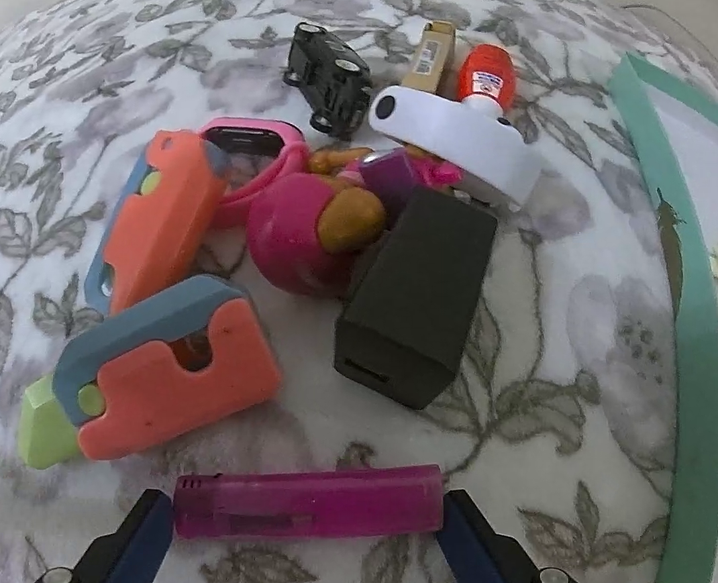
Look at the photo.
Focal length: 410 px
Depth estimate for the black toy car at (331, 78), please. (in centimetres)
Around 16.0 cm.
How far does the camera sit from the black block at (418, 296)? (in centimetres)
Around 9.6 cm.
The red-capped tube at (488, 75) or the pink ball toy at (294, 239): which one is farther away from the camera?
The red-capped tube.
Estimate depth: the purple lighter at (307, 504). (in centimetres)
Around 9.9 cm.
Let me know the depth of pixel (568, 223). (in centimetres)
Around 15.5 cm.
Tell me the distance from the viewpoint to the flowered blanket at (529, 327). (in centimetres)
Around 13.4 cm.
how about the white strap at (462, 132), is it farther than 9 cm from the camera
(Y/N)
Y.
